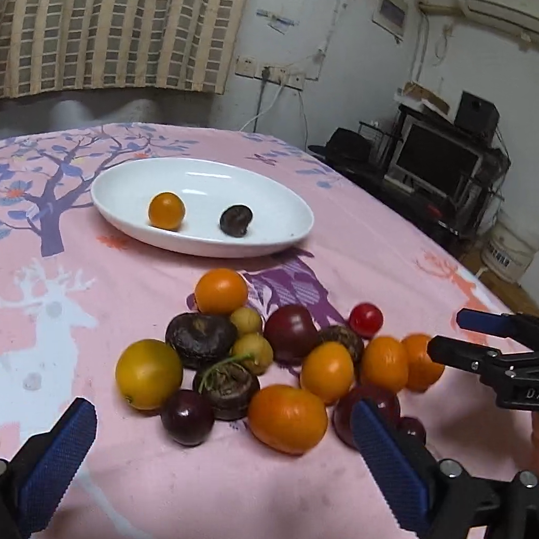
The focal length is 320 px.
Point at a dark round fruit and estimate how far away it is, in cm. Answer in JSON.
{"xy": [188, 420], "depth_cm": 14.9}
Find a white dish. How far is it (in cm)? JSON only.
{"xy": [208, 187], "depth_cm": 41.5}
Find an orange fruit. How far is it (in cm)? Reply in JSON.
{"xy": [289, 418], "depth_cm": 14.6}
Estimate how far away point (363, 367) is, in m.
0.198
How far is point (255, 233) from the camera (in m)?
0.342
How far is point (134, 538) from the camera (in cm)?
11.7
